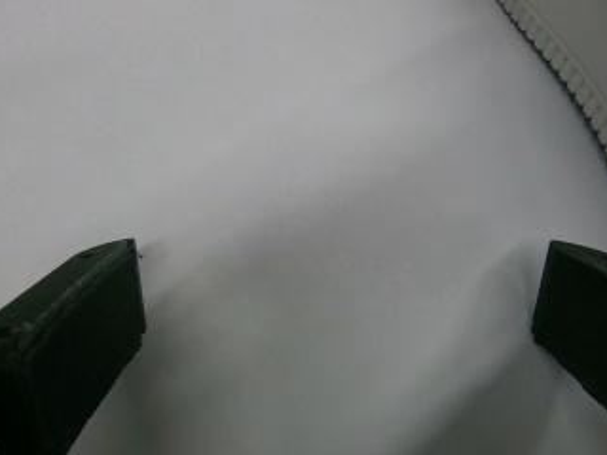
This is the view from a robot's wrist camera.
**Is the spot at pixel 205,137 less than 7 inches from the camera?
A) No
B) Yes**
B

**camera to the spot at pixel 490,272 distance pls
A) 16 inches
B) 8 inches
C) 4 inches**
C

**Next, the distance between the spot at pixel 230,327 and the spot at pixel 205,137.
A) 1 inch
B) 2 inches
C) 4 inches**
B

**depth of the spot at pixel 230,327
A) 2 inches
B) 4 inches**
B

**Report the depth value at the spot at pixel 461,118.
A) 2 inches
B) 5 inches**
B

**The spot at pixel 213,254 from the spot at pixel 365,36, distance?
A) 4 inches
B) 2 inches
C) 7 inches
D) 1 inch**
A

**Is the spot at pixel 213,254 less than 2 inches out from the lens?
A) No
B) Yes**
A

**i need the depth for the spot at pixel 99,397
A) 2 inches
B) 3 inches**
B

